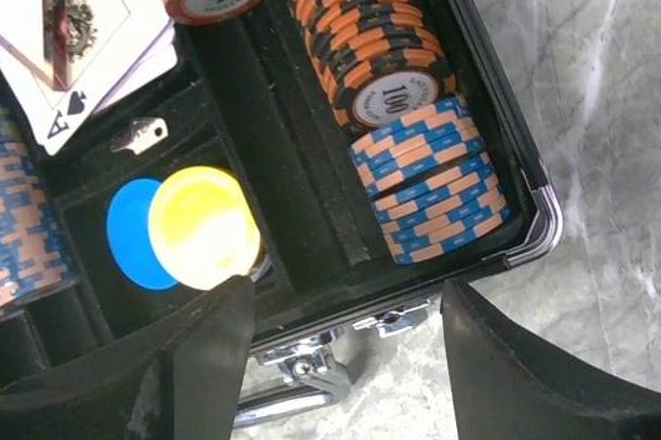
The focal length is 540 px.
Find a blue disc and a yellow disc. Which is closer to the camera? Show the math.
Blue disc: pixel (129, 206), depth ≈ 23.9 cm
Yellow disc: pixel (203, 228), depth ≈ 21.6 cm
Compare the depths: 21.6 < 23.9
Closer: yellow disc
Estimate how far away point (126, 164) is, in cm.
23.4
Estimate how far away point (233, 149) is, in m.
0.201
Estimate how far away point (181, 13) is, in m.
0.193
